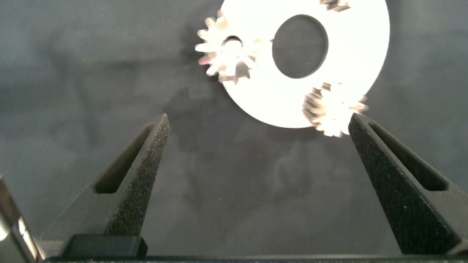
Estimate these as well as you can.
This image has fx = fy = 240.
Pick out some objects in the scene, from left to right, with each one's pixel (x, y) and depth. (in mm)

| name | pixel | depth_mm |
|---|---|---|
| white plastic gear | [231, 57] | 168 |
| white plastic gear | [330, 108] | 193 |
| white round plate | [357, 35] | 192 |

